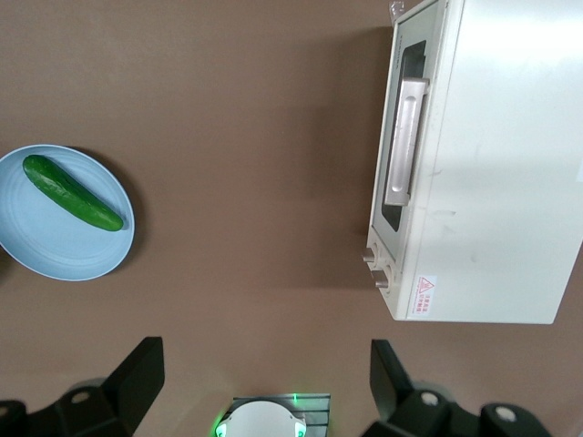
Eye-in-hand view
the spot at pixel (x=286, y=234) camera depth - 0.603 m
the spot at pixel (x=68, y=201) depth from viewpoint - 0.521 m
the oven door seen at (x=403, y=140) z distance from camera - 0.368 m
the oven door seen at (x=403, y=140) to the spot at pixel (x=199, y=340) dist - 0.527 m
